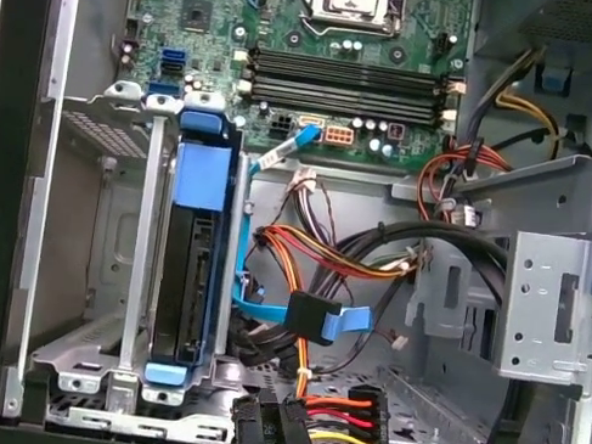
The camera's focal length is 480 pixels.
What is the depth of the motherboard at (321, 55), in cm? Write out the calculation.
Physical size ≈ 24.9 cm
Edge pixels: (119, 55), (466, 55)
Size in the image = 466 - 119 = 347 px
Distance = focal length · physical size / size in the image = 480 · 24.9 / 347 = 34.4 cm
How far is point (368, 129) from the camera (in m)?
0.337
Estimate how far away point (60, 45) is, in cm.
19.2
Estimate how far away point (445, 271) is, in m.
0.302
